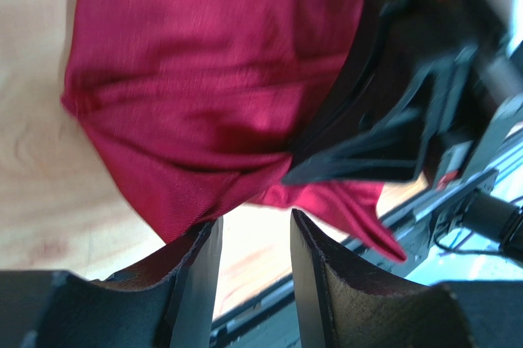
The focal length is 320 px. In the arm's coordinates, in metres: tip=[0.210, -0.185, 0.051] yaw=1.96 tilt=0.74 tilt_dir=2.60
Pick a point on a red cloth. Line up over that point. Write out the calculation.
Red cloth: at (200, 75)
Spot straight below the gripper: (239, 204)
Error right in the image ≈ -0.004 m
Error up in the image ≈ 0.060 m
Image right, in the arm's axes = (cos(yaw), sin(yaw)) = (cos(1.96), sin(1.96)) = (-0.379, 0.925)
Image up, in the arm's axes = (-sin(yaw), cos(yaw)) = (-0.925, -0.379)
Move = error right × image right + error up × image up = -0.004 × (-0.379, 0.925) + 0.060 × (-0.925, -0.379) = (-0.054, -0.026) m
Target = tip + move = (0.210, -0.185) + (-0.054, -0.026) = (0.156, -0.211) m
Distance to move = √((-0.054)² + (-0.026)²) = 0.060 m
Lined up already (within 0.02 m)? 0.060 ≥ 0.02, so no
